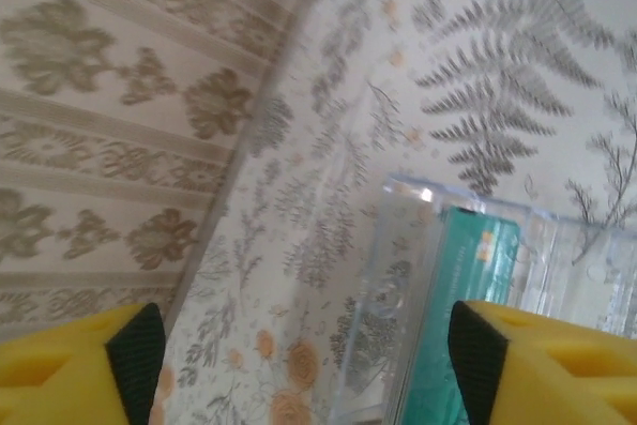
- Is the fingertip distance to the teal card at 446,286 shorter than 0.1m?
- yes
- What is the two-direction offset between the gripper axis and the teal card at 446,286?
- right by 0.052m and down by 0.032m
